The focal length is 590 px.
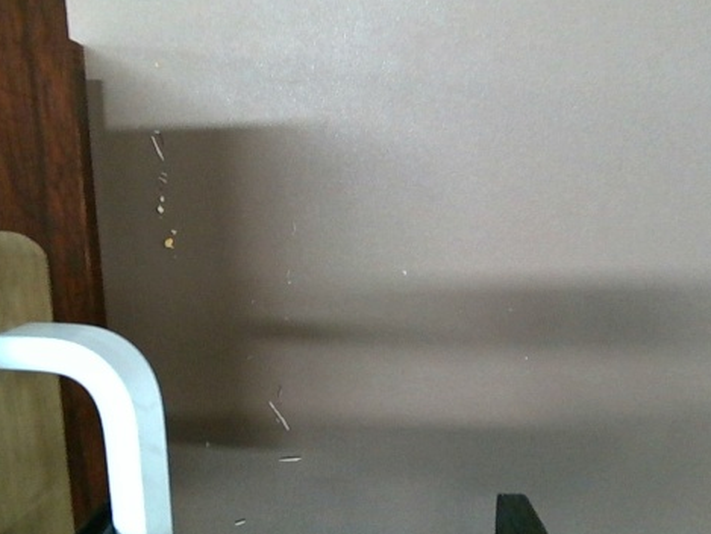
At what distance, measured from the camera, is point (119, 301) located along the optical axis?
30.4cm

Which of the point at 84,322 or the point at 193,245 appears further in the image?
the point at 193,245

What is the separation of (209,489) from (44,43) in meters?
0.232

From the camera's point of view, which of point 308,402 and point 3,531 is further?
point 308,402

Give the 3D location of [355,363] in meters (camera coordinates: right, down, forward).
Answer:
(0.000, 0.048, 0.290)

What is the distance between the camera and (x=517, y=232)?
269 mm

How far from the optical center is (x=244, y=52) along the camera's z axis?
0.901ft

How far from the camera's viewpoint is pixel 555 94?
258mm

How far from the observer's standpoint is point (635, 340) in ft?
0.878

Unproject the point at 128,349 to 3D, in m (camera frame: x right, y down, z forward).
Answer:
(-0.051, 0.019, 0.132)

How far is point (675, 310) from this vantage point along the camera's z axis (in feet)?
0.862

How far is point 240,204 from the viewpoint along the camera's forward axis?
0.286 metres

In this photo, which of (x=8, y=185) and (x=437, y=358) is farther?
(x=437, y=358)

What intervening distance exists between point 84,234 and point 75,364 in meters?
0.069

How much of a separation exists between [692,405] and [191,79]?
280 mm

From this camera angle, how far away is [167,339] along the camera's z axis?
0.303 m

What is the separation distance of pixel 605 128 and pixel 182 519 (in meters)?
0.292
